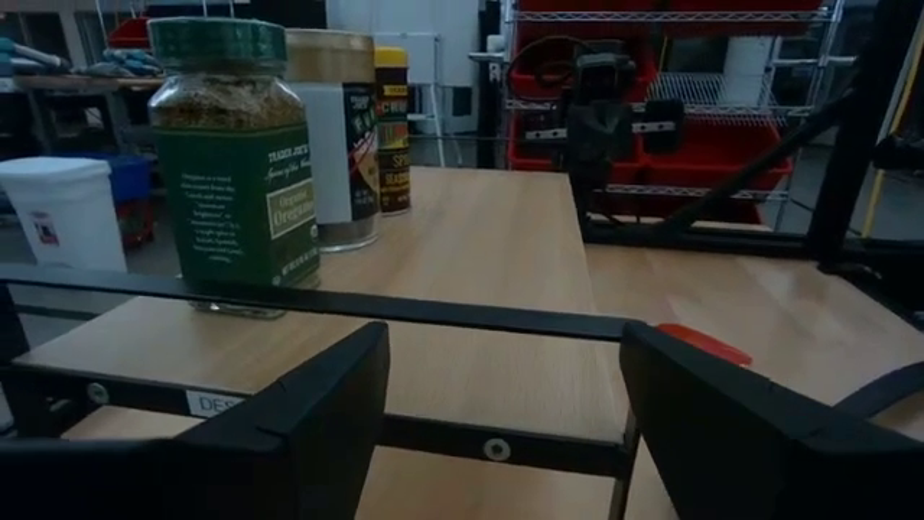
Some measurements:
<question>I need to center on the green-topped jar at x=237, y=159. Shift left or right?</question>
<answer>Aligning the TCP with the green-topped jar at x=237, y=159 requires a shift to the left.</answer>
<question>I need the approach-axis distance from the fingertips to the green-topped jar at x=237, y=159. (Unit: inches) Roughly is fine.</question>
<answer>For the fingertips to be even with the green-topped jar at x=237, y=159, the arm must advance 3 inches.</answer>
